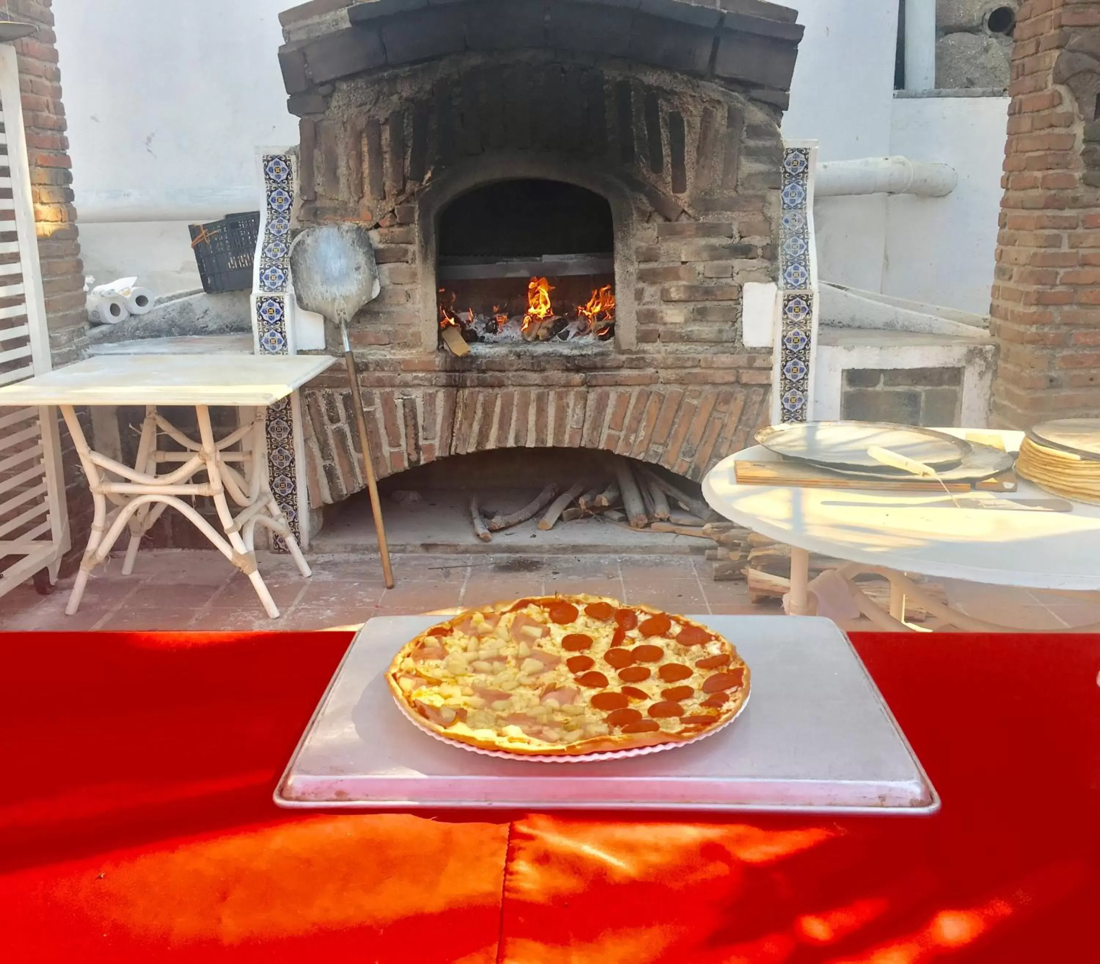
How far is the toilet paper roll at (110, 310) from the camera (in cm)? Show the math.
Endpoints: (87, 310), (127, 310)
Actual span ≈ 18.6 cm
Apparent span = 127 - 87 = 40 px
Focal length ≈ 1070 px
Distance from the camera = focal length * actual span / apparent span = 1070 * 18.6 / 40 = 497.6 cm
